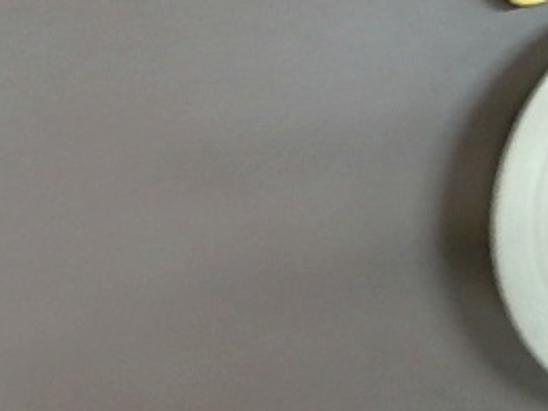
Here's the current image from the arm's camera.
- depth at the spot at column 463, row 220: 0.607m.
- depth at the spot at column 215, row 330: 0.562m.
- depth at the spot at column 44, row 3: 0.512m.
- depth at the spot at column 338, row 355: 0.589m.
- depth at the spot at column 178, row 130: 0.543m.
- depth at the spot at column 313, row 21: 0.563m.
